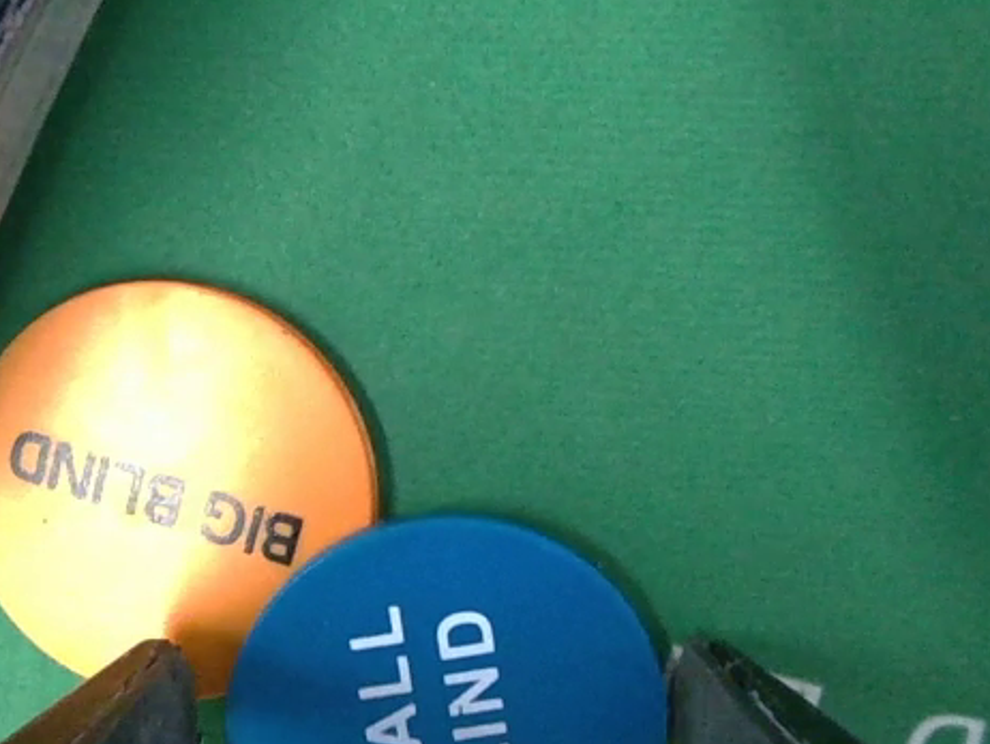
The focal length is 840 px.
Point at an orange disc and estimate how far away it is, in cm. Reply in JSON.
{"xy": [166, 449], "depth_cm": 9.4}
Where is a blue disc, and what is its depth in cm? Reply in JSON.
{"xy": [448, 695], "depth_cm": 9.0}
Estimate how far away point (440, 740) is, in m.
0.09
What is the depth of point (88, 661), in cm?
9.8
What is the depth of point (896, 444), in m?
0.09
